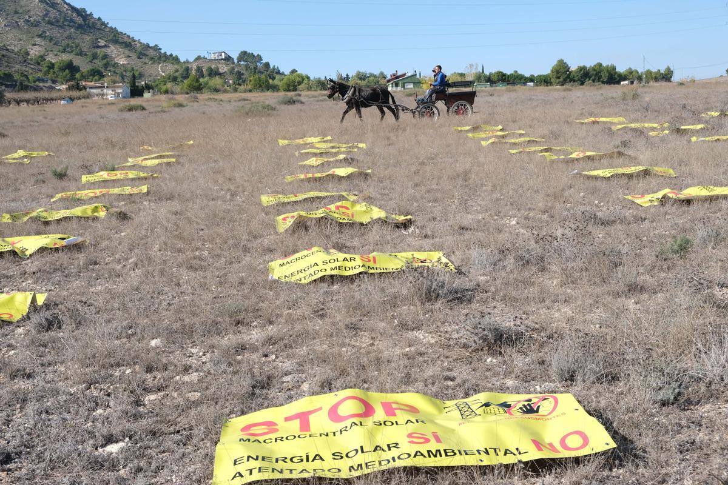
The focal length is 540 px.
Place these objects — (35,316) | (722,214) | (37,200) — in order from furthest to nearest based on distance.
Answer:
(37,200)
(722,214)
(35,316)

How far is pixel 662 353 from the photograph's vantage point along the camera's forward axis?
11.5 feet

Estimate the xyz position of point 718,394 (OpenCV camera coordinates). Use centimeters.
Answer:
(202, 87, 311)

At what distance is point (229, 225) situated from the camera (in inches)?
283

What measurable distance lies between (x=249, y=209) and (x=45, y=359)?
176 inches

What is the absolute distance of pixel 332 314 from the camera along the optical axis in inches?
175

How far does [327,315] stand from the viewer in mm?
4453

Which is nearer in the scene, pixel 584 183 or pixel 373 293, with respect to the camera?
pixel 373 293

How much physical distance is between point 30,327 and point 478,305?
367cm

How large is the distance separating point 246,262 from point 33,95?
5961cm

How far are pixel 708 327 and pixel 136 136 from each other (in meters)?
18.5

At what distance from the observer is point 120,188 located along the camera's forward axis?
32.2ft

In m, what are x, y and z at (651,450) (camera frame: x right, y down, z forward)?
(1.41, 1.02, 2.67)

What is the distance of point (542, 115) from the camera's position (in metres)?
19.3

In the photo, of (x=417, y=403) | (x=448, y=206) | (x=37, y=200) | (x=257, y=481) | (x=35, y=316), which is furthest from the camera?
(x=37, y=200)

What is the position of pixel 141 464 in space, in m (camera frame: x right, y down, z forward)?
(-1.14, 1.14, 2.79)

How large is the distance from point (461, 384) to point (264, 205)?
5.44 metres

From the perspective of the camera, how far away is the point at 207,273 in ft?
18.1

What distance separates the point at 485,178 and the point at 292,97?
1307 inches

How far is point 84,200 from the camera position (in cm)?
953

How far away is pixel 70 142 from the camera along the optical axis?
17.4 m

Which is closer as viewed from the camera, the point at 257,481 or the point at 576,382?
the point at 257,481

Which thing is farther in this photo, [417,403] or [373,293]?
[373,293]
